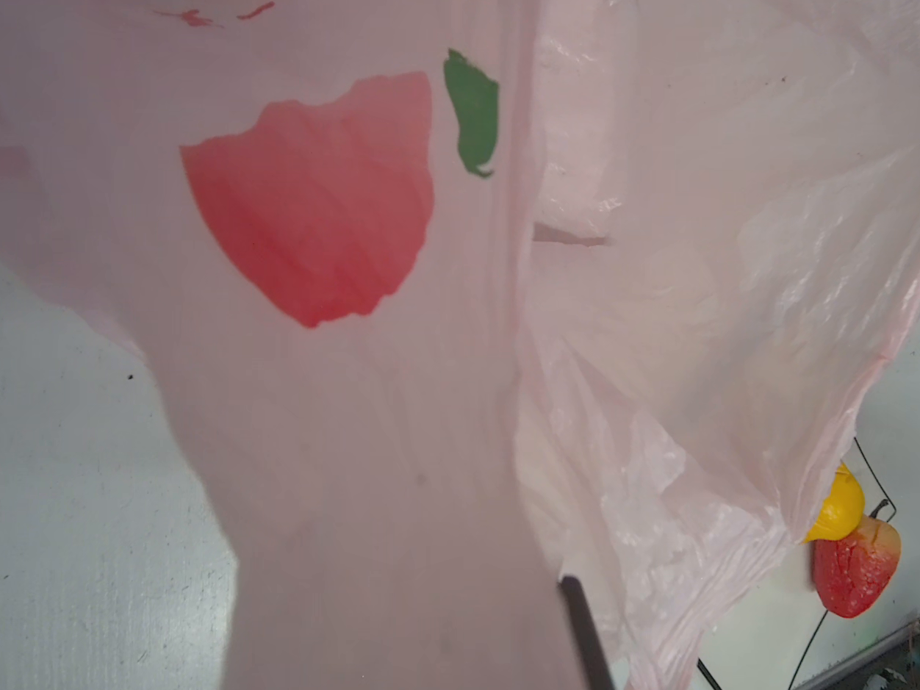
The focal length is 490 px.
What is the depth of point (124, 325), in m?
0.186
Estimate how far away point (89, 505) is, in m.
0.188
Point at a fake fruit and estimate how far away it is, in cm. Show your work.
Position in the image: (852, 570)
Endpoints: (817, 588), (901, 545)
Span in the image = sqrt((901 - 817)^2 + (588 - 545)^2) = 94 px
Real span ≈ 7.1 cm
Distance from the camera = focal length * real span / span in the image = 490 * 7.1 / 94 = 37.0 cm
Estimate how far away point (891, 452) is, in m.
0.479
